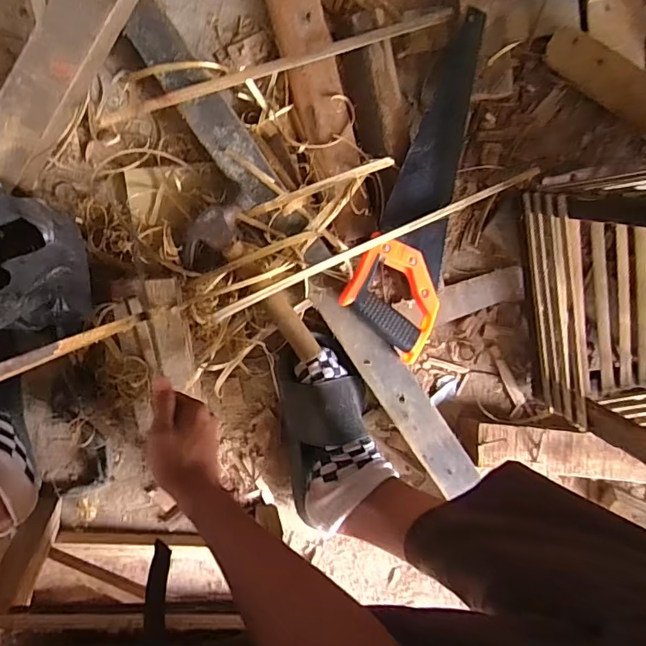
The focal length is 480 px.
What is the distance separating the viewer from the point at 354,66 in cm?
60.0

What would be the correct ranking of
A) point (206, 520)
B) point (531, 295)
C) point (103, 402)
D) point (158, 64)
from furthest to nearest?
1. point (531, 295)
2. point (103, 402)
3. point (158, 64)
4. point (206, 520)

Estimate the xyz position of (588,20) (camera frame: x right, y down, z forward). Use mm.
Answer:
(360, -418, 691)

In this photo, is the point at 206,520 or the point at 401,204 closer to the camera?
the point at 206,520

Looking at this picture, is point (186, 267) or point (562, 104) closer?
point (186, 267)

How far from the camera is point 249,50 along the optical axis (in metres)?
0.592

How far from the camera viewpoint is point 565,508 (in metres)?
0.496

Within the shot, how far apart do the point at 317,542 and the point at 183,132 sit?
605 mm

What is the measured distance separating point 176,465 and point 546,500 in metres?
0.358

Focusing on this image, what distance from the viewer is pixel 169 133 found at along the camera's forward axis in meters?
0.590

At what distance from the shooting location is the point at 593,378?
0.754 meters

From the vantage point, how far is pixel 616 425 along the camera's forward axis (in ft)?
2.016

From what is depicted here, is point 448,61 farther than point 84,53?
Yes

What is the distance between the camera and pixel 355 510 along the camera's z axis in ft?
1.983

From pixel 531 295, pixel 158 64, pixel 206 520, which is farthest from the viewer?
pixel 531 295

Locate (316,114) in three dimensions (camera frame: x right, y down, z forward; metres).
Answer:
(-0.011, -0.262, 0.592)

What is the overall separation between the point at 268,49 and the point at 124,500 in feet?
2.094

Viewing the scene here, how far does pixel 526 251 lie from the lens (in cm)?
67.7

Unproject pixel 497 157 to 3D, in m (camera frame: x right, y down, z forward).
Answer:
(0.239, -0.234, 0.697)

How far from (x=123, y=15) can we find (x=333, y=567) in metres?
0.785

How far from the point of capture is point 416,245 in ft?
2.069

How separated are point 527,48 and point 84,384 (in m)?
0.747

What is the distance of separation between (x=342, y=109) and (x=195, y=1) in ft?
0.765
